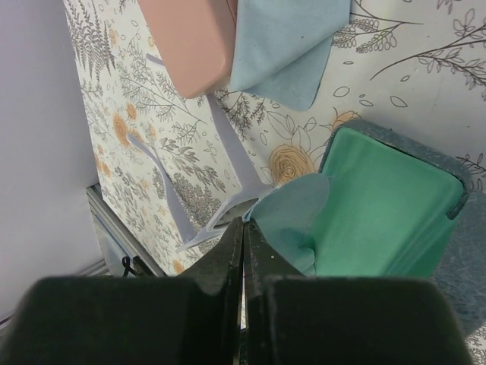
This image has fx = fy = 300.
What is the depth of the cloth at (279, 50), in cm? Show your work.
Real size ≈ 5.2 cm
Opposite edges: (236, 46), (327, 55)
Size in the image = √((327 − 236)² + (55 − 46)²) = 91 px
Distance from the camera = focal length × real size / size in the image = 300 × 5.2 / 91 = 17.1 cm
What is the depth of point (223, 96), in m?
0.233
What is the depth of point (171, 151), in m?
0.325
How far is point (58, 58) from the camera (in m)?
0.474
